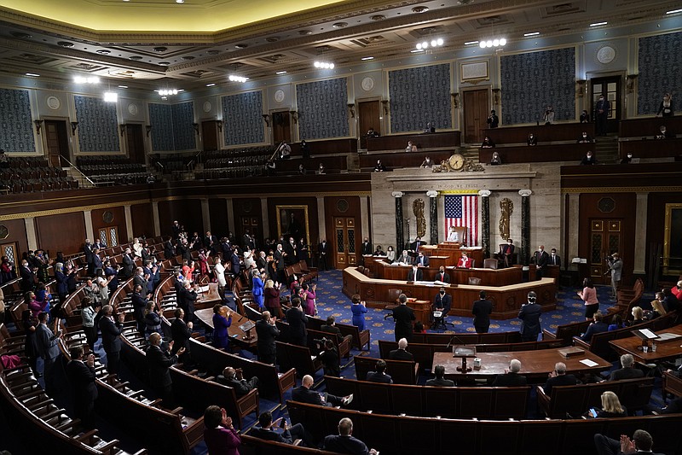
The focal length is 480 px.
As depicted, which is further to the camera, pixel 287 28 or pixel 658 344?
pixel 287 28

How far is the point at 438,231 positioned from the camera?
17.2 m

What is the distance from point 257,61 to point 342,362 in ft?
49.6

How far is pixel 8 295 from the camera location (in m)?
13.9

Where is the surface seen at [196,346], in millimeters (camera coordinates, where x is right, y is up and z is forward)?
(-2658, -2180, 8875)

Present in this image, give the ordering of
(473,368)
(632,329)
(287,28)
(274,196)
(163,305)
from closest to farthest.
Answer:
1. (473,368)
2. (632,329)
3. (163,305)
4. (287,28)
5. (274,196)

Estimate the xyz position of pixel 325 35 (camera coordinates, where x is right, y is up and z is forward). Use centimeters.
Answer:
(-56, 677, 1703)

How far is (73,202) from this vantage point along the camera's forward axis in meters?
18.7

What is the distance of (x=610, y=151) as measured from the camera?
16.5 m

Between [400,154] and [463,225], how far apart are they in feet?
12.2

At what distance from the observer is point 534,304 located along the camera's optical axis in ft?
30.1

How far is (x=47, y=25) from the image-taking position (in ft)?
48.8

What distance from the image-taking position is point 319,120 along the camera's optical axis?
2256 cm

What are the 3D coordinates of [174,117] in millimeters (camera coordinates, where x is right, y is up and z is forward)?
(-9338, 6162, 27031)

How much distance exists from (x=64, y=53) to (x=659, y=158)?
20252 millimetres

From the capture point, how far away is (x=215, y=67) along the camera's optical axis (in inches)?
819

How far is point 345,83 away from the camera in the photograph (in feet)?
71.1

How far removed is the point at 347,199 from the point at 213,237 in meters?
5.69

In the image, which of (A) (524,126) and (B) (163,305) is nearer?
(B) (163,305)

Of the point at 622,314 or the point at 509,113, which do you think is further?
the point at 509,113

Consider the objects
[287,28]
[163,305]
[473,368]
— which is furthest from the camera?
[287,28]

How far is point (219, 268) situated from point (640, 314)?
34.8 ft

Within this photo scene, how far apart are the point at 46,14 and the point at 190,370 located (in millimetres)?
12904
